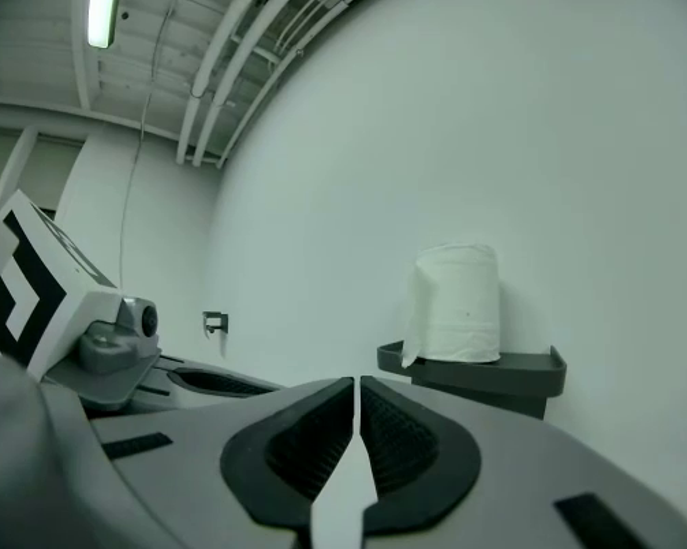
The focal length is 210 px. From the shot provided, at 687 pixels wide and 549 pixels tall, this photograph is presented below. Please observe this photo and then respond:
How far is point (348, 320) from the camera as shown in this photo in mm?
372

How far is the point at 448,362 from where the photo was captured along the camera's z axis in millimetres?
147

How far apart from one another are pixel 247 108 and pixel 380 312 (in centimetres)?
224.5

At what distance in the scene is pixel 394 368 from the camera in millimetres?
182

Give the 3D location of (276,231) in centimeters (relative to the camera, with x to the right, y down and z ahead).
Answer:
(-22.0, -14.1, 65.6)

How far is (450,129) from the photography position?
26.8cm

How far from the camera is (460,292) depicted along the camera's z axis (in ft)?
0.501

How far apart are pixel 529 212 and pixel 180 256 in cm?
234.6

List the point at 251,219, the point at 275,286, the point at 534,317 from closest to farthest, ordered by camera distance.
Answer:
1. the point at 534,317
2. the point at 275,286
3. the point at 251,219

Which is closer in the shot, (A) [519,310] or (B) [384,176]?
(A) [519,310]

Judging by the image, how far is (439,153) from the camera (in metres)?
0.280

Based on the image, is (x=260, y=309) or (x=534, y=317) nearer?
(x=534, y=317)

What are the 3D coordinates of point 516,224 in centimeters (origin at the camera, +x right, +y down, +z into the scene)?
(20.4, -6.0, 19.5)

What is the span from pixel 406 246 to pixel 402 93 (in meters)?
0.350

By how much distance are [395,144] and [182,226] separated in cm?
220.4

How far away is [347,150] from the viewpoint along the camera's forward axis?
449 mm

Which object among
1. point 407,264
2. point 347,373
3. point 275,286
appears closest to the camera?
point 407,264

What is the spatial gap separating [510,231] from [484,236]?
3.2cm

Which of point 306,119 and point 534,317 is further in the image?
point 306,119

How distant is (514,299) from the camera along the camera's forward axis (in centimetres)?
18.9

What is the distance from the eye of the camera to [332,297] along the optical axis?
41.3cm

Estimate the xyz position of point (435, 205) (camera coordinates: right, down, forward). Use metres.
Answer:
(0.133, -0.102, 0.278)

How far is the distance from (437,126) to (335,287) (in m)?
0.351
